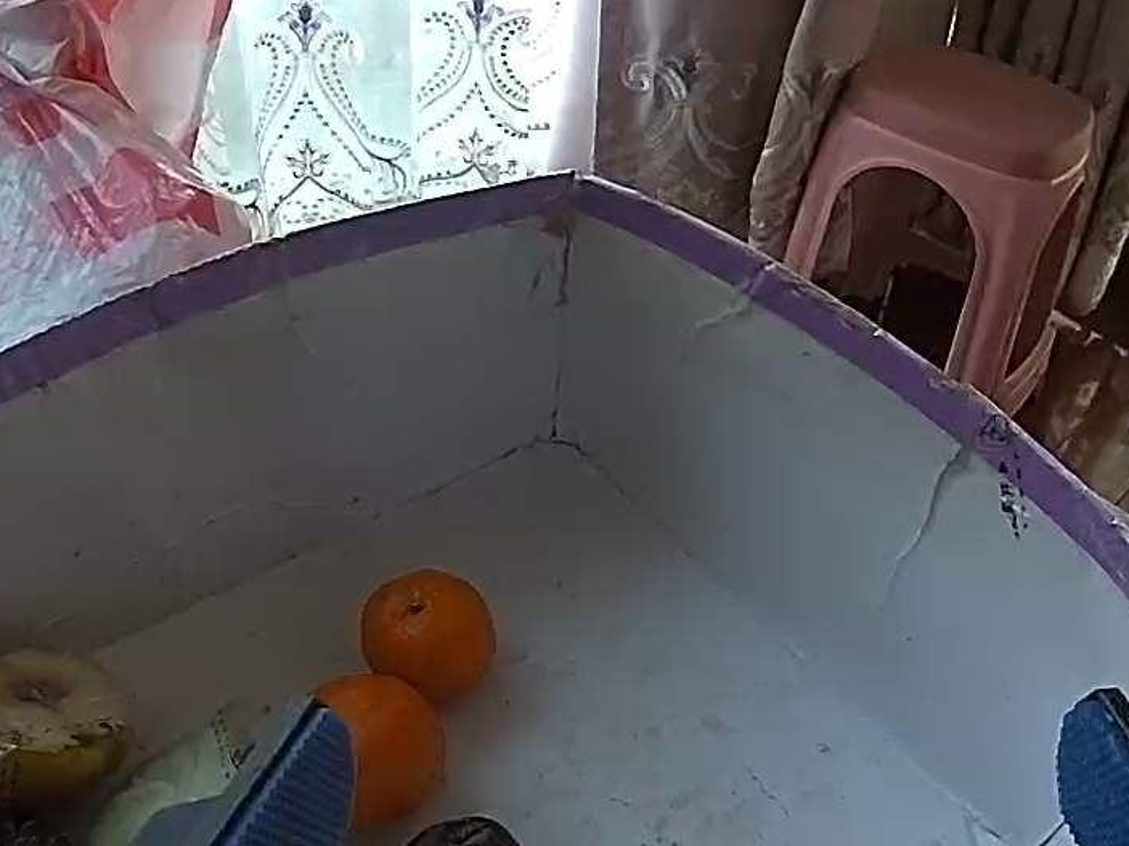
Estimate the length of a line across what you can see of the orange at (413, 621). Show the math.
Actual size ≈ 4.1 cm
Endpoints: (369, 598), (491, 663)
Size in the image = √((491 - 369)² + (663 - 598)²) = 138 px
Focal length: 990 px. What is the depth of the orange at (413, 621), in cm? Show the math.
Depth = focal length · actual size / size in the image = 990 · 4.1 / 138 = 29.4 cm
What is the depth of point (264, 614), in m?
0.300
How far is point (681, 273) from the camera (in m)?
0.299
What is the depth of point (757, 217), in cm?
117.0
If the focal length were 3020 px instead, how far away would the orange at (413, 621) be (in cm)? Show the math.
Depth = focal length · actual size / size in the image = 3020 · 4.1 / 138 = 89.7 cm
